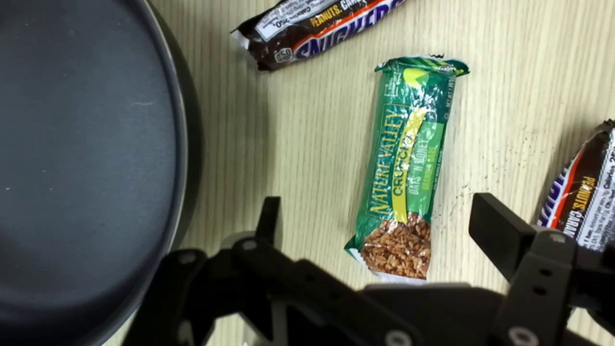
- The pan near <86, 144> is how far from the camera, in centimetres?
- 24 cm.
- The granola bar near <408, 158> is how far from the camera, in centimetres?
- 20 cm.
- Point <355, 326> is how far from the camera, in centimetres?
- 7 cm.
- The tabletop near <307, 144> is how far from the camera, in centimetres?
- 23 cm.
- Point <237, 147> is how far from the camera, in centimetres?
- 23 cm.
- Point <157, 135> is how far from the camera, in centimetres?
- 24 cm.
